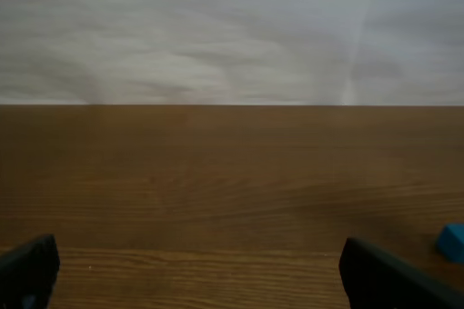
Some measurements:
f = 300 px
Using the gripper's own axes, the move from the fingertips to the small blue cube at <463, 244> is 24 cm to the right, 13 cm down and 15 cm forward.
